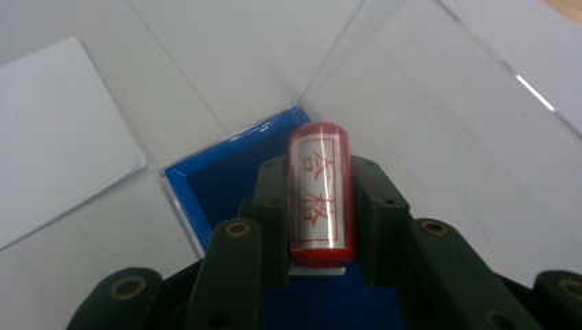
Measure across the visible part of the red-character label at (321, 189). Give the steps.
Physical size: about 4.4 cm
Edges: (321, 123), (321, 267)
Apparent size = 267 - 123 = 144 px
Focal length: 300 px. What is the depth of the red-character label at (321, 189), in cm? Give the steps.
Depth = focal length * physical size / apparent size = 300 * 4.4 / 144 = 9.2 cm
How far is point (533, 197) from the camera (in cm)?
18.5
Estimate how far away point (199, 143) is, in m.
0.176
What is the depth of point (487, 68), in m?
0.224
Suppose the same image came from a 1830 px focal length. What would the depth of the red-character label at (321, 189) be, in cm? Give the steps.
Depth = focal length * physical size / apparent size = 1830 * 4.4 / 144 = 55.9 cm
